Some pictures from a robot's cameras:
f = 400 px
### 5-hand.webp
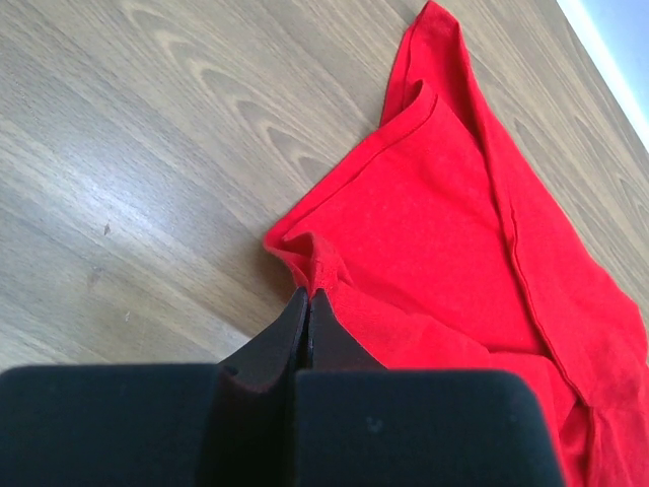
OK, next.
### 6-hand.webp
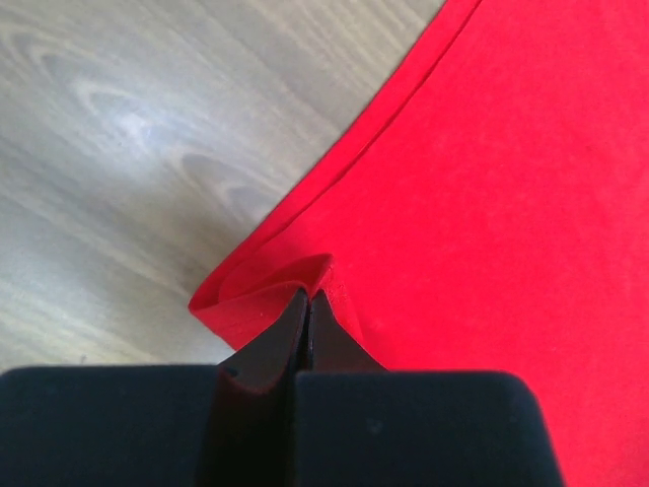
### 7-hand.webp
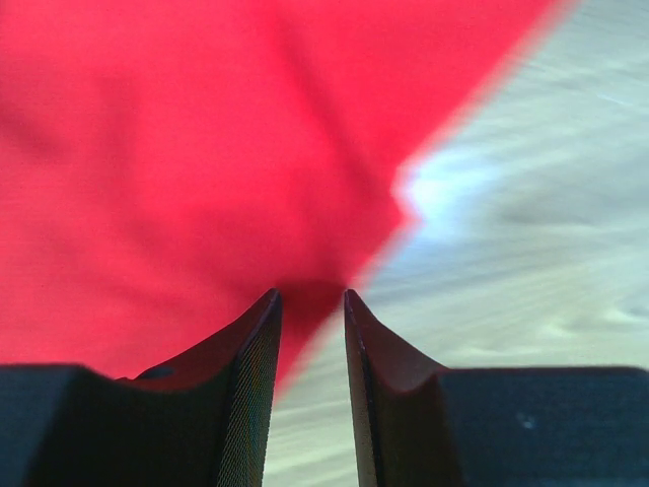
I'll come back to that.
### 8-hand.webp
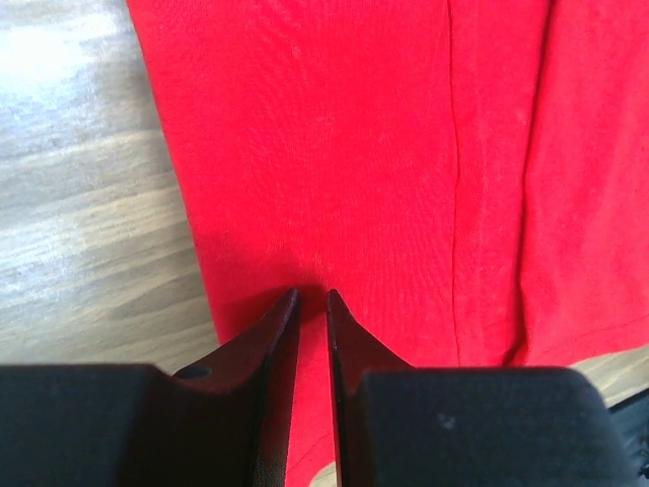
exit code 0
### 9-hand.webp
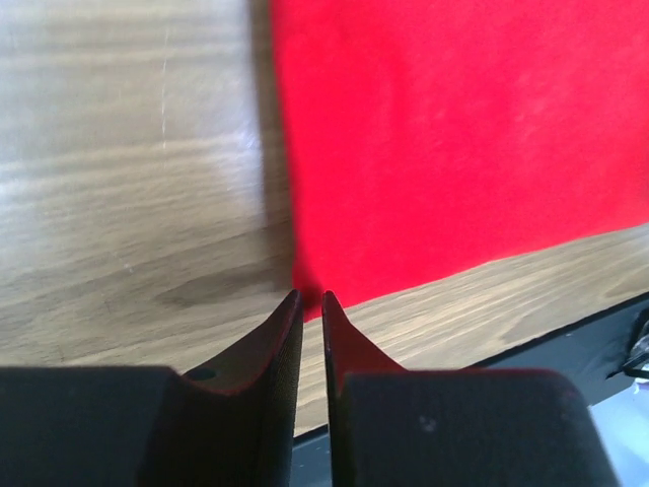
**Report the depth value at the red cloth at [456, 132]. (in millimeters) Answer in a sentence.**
The red cloth at [456, 132] lies at roughly 159mm from the camera.

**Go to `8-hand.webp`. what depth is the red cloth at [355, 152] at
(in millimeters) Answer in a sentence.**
The camera is separated from the red cloth at [355, 152] by 139mm.

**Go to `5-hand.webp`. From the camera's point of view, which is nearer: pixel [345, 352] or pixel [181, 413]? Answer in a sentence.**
From the camera's viewpoint, the closer of pixel [345, 352] and pixel [181, 413] is pixel [181, 413].

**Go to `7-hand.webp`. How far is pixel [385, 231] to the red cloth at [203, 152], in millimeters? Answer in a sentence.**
As the crow flies, pixel [385, 231] to the red cloth at [203, 152] is 72mm.

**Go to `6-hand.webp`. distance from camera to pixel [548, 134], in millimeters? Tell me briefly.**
The picture puts pixel [548, 134] at a depth of 266mm.

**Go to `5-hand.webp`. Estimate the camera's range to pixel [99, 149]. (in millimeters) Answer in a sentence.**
Seen from the camera, pixel [99, 149] lies at a depth of 209mm.

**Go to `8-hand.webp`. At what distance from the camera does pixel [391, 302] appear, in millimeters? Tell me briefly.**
Looking through the camera, pixel [391, 302] is about 168mm away.

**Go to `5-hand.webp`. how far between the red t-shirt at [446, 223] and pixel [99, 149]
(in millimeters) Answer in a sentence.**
The red t-shirt at [446, 223] and pixel [99, 149] sit about 241mm from each other.

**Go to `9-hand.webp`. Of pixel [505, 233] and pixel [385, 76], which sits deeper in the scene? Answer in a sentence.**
Between pixel [385, 76] and pixel [505, 233], the one that lies farther from the camera is pixel [505, 233].

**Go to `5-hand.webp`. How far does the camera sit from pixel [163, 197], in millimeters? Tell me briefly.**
Pixel [163, 197] lies at roughly 223mm from the camera.

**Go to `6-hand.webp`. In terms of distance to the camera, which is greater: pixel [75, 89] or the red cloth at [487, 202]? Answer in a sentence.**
Between pixel [75, 89] and the red cloth at [487, 202], the greater distance from the camera belongs to the red cloth at [487, 202].

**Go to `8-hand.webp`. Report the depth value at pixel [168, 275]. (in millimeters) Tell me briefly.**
From the lens, pixel [168, 275] is about 133mm away.

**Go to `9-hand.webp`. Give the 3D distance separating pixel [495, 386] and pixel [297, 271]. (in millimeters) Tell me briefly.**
Pixel [495, 386] and pixel [297, 271] sit about 126mm from each other.

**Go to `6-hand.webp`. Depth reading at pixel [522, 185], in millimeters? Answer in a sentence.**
From where the picture was taken, pixel [522, 185] is about 265mm away.

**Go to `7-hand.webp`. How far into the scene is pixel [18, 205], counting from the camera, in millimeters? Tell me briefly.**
The estimated depth of pixel [18, 205] from the camera is 122mm.

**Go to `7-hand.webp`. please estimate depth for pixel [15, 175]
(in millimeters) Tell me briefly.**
From the lens, pixel [15, 175] is about 118mm away.

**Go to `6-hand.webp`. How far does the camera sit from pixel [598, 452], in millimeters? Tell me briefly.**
Pixel [598, 452] lies at roughly 340mm from the camera.

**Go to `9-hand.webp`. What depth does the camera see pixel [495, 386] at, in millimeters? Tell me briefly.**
Along the camera's viewing axis, pixel [495, 386] is 32mm out.

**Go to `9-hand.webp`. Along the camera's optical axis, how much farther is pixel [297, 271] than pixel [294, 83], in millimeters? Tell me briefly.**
With pixel [294, 83] set to zero depth, pixel [297, 271] sits at 30mm.

